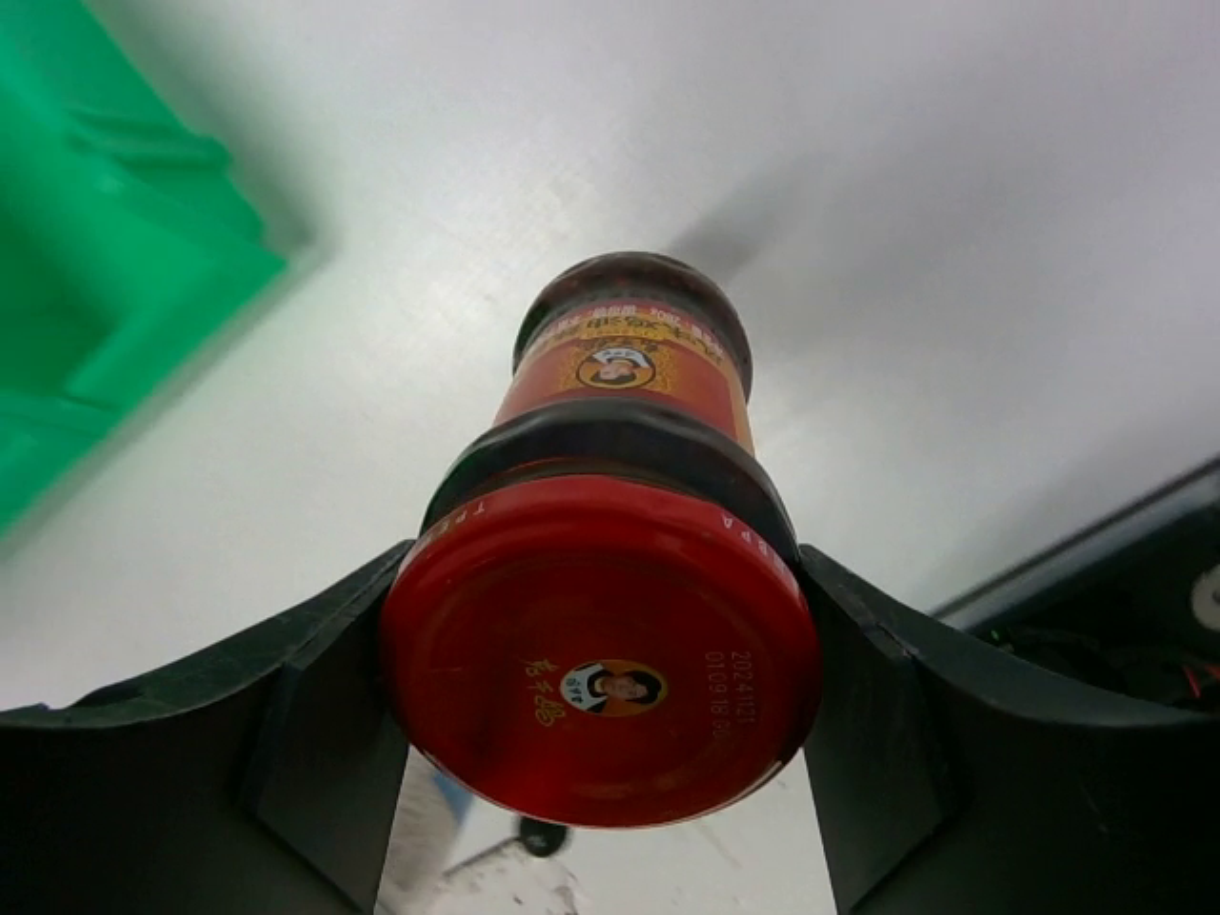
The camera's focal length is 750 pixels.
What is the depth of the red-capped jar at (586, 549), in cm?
11.2
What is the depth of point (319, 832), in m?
0.09
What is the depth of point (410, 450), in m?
0.33
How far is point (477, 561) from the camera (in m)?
0.10
